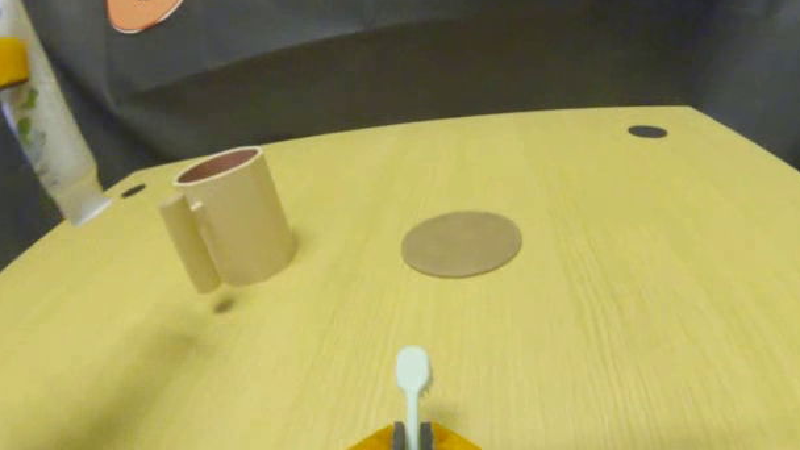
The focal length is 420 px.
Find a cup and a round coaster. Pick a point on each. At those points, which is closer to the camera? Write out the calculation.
Cup: at (230, 216), depth ≈ 29.4 cm
Round coaster: at (461, 244), depth ≈ 33.4 cm
Compare the depths: 29.4 < 33.4
Closer: cup
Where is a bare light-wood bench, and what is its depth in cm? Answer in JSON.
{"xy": [629, 307], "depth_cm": 24.0}
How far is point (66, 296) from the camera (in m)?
0.356
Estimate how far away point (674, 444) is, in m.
0.151
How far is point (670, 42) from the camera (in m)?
0.498
